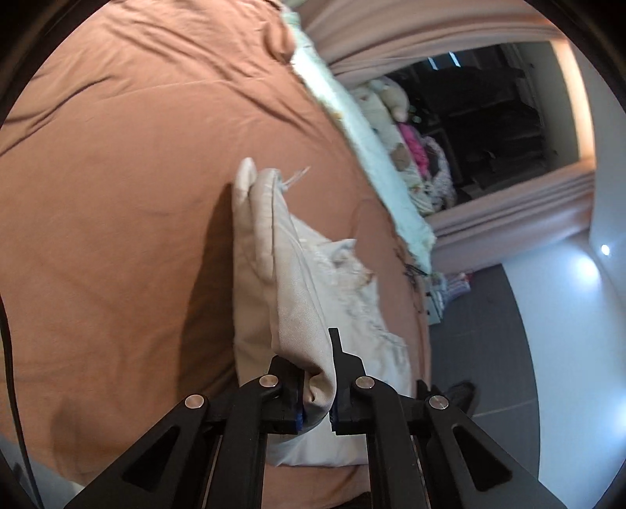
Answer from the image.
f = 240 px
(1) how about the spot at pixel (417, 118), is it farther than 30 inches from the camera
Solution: Yes
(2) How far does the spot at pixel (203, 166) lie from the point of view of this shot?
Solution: 10.3 inches
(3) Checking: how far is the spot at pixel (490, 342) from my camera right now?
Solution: 56.3 inches
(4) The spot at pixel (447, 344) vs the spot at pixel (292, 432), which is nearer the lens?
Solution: The spot at pixel (292, 432)
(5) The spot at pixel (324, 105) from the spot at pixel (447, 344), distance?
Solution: 72.6 inches
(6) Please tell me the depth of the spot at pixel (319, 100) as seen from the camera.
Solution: 28.6 inches
